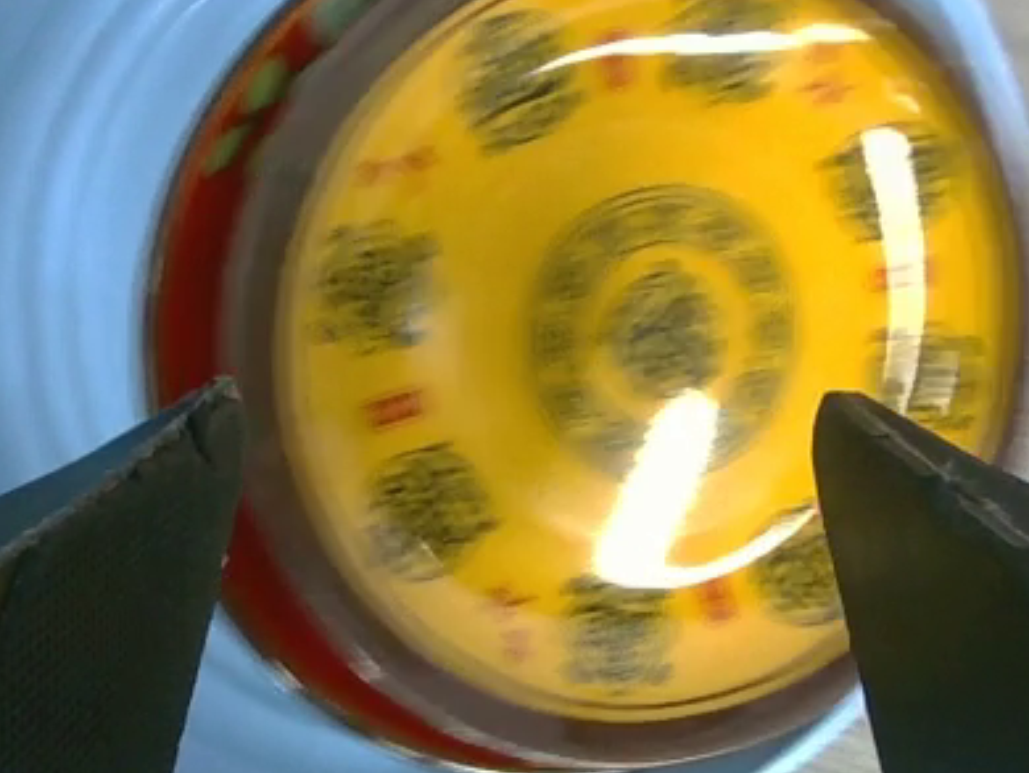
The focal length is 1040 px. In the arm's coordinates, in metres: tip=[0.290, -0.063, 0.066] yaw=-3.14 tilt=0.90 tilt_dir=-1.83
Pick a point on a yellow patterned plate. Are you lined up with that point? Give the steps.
Yellow patterned plate: at (639, 323)
Spot straight below the gripper: (506, 400)
Error right in the image ≈ 0.023 m
Error up in the image ≈ 0.012 m
Image right, in the arm's axes = (cos(yaw), sin(yaw)) = (cos(-3.14), sin(-3.14)) = (-1.000, -0.002)
Image up, in the arm's axes = (-sin(yaw), cos(yaw)) = (0.002, -1.000)
Move = error right · image right + error up · image up = 0.023 · (-1.000, -0.002) + 0.012 · (0.002, -1.000) = (-0.023, -0.012) m
New position = tip + move = (0.290, -0.063) + (-0.023, -0.012) = (0.267, -0.075) m
Length of the move = √((-0.023)² + (-0.012)²) = 0.026 m
Lined up (within 0.02 m)? 0.026 ≥ 0.02, so no
